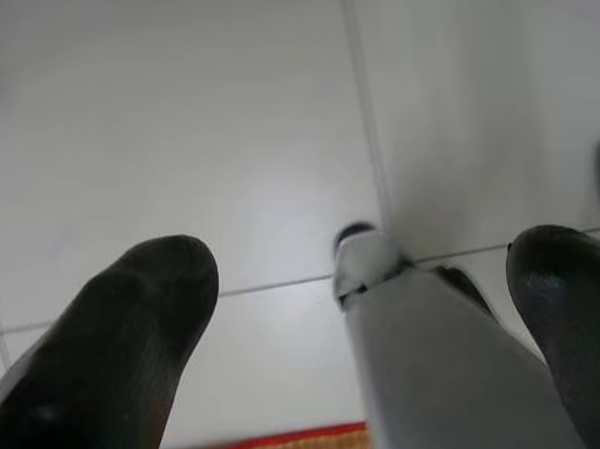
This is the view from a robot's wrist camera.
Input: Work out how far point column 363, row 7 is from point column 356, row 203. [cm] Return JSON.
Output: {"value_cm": 24.5}
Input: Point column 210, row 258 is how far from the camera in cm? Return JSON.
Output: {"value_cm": 10.2}
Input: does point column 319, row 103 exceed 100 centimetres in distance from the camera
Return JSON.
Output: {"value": false}
